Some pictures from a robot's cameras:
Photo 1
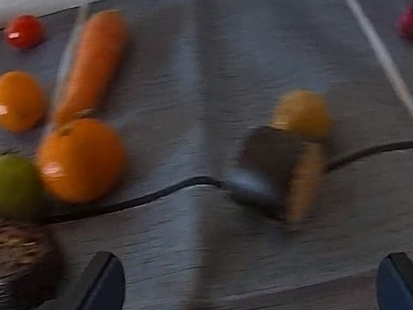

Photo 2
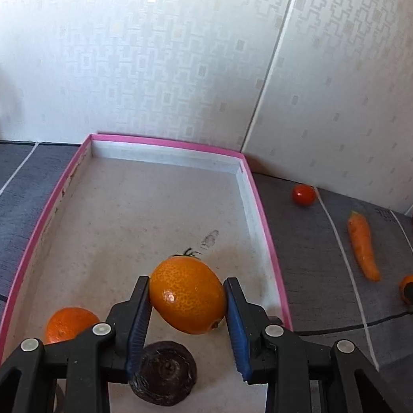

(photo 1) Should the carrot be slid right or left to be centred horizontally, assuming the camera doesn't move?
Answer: Right
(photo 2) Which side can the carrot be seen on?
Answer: Right
